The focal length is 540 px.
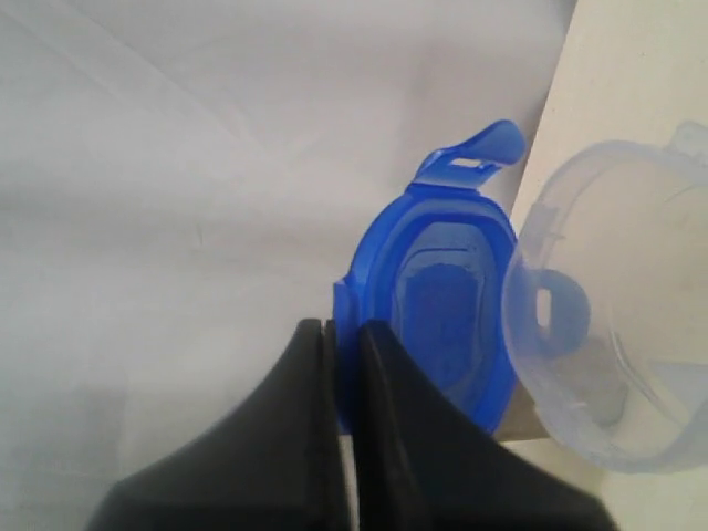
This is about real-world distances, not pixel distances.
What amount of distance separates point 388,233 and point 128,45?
31.9 cm

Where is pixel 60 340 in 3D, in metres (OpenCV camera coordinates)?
(-0.217, 0.074, 0.410)

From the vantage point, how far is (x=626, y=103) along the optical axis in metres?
0.367

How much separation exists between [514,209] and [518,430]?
0.217 metres

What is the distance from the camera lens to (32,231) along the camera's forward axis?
1.293 ft

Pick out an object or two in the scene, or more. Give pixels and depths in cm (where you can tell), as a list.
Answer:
- blue lid (443, 299): 15.6 cm
- clear container (620, 332)

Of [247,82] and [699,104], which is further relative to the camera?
[247,82]

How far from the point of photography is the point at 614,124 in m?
0.376

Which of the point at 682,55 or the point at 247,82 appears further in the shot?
the point at 247,82

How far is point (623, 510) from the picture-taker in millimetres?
332

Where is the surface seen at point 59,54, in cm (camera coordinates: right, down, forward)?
(-19.9, -12.6, 37.3)

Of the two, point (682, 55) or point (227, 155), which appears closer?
point (682, 55)

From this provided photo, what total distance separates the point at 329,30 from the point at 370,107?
0.064 metres

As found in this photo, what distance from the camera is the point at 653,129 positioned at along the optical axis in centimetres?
34.3

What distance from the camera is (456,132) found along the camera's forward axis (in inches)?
17.50

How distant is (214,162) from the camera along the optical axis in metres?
0.411

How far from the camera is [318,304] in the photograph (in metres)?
0.458

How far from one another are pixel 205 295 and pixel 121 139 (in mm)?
132
